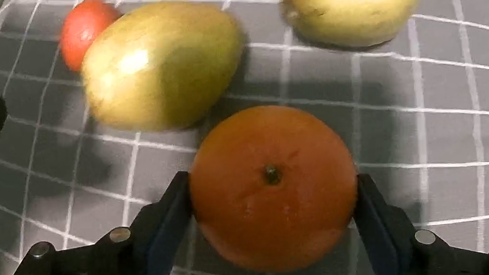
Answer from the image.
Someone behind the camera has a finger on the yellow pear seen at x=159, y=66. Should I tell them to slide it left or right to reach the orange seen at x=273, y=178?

right

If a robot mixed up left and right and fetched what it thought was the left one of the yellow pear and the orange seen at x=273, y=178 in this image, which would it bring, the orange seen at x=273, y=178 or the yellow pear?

the orange

